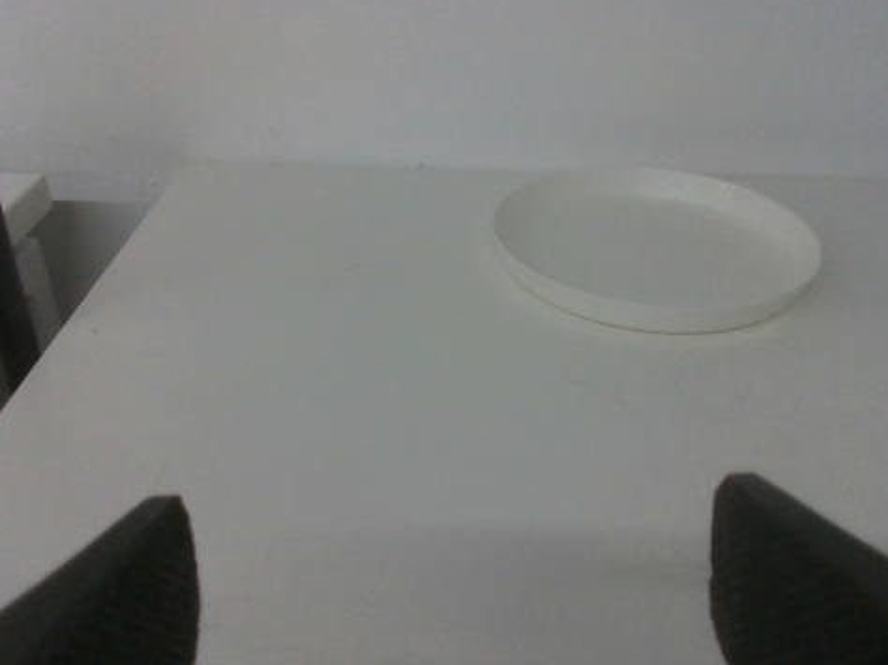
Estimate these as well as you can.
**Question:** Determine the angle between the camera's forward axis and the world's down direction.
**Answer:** About 58 degrees.

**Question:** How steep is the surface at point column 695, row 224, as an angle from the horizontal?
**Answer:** About 2 degrees.

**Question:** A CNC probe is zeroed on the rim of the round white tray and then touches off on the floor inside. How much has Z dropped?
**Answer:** About 1.6cm.

